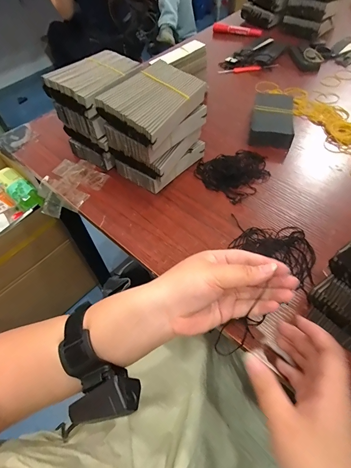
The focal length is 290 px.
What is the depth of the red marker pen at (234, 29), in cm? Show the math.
Edges: (212, 27), (262, 32)
True size across the view ≈ 14.1 cm
Size in the image = √((262 − 212)² + (32 − 27)²) = 50 px
Depth = focal length × true size ÷ size in the image = 290 × 14.1 ÷ 50 = 81.8 cm
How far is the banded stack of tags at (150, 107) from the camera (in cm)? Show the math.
Edges: (95, 104), (205, 84)
True size across the view ≈ 16.4 cm
Size in the image = √((205 − 95)² + (104 − 84)²) = 112 px
Depth = focal length × true size ÷ size in the image = 290 × 16.4 ÷ 112 = 42.5 cm
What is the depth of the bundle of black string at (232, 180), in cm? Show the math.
Edges: (194, 175), (270, 175)
True size across the view ≈ 13.1 cm
Size in the image = 270 − 194 = 76 px
Depth = focal length × true size ÷ size in the image = 290 × 13.1 ÷ 76 = 50.0 cm
